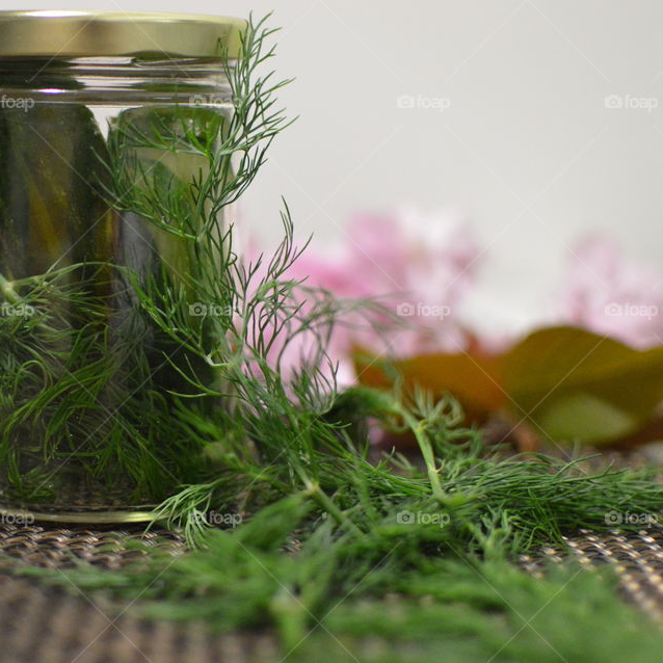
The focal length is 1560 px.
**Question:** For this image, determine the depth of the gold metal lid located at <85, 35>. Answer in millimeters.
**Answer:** about 358 mm

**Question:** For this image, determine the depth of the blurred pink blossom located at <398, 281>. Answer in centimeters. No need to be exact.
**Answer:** about 54 cm

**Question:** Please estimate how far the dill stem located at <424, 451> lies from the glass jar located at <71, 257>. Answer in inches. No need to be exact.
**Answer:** about 4 in

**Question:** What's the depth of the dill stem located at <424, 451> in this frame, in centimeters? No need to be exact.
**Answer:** about 38 cm

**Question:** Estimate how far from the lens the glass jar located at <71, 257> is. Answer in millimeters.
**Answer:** about 363 mm

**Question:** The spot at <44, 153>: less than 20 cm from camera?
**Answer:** nope

